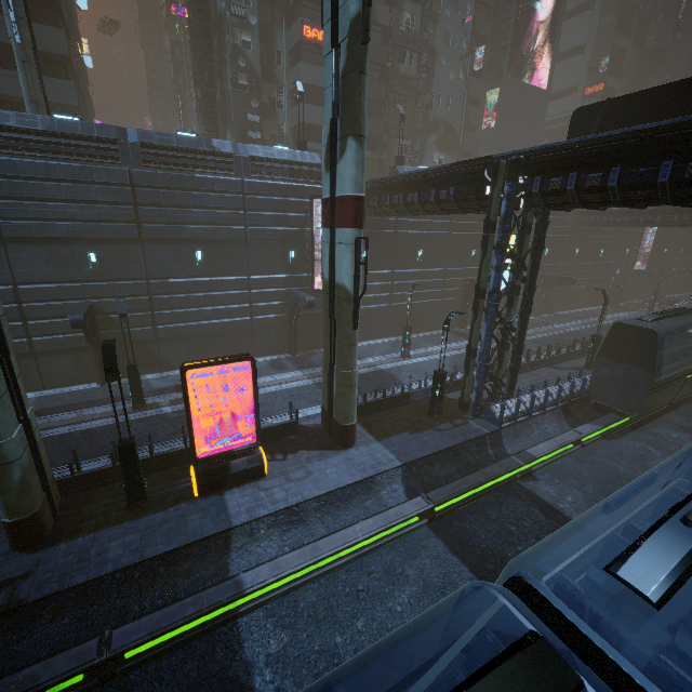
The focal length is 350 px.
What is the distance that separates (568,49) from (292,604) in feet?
288

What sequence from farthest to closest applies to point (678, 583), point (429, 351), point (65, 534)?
point (429, 351)
point (65, 534)
point (678, 583)

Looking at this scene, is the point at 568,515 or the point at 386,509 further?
the point at 568,515

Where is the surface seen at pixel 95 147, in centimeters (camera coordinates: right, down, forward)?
(-1316, -1043, 1819)

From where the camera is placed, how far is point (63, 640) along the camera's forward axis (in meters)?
8.67

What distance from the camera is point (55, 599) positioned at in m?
8.96

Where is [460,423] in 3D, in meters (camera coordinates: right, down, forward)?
(5.73, 3.89, 17.39)

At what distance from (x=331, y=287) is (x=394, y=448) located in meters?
7.52

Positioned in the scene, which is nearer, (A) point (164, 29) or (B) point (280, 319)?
(B) point (280, 319)

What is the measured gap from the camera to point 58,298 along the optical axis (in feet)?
61.6

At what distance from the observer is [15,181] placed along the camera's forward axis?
1667 centimetres

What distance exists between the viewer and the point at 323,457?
14500 millimetres

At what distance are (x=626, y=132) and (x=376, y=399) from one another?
1380 centimetres

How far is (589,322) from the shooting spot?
38125mm

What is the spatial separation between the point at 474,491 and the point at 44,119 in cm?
2668

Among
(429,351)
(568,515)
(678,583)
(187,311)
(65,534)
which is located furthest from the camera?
(429,351)

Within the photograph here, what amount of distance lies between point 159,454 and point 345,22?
52.5ft

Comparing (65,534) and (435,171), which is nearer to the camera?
(65,534)

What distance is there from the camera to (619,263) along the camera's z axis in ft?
153

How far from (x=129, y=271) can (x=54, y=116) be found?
841 centimetres

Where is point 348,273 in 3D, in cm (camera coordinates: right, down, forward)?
(10, -268, 1271)

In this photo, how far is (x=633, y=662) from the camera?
516cm

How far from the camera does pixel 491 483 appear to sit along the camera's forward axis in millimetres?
14508
